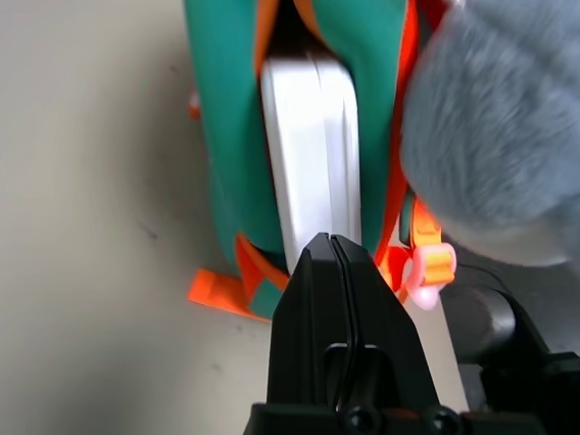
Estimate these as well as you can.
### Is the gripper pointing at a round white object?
No, the white object in front of the gripper is long with rounded corners.

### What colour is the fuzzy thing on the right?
The fuzzy thing is mostly grey.

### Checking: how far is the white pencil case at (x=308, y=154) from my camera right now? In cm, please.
~12.9 cm.

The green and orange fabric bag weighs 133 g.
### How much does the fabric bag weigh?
The fabric bag weighs 133 g.

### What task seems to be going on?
The gripper seems to be putting a case into an open bag or taking it out.

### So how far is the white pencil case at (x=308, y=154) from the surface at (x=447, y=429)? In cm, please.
~8.7 cm.

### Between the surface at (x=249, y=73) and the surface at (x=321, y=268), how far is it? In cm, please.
~7.0 cm.

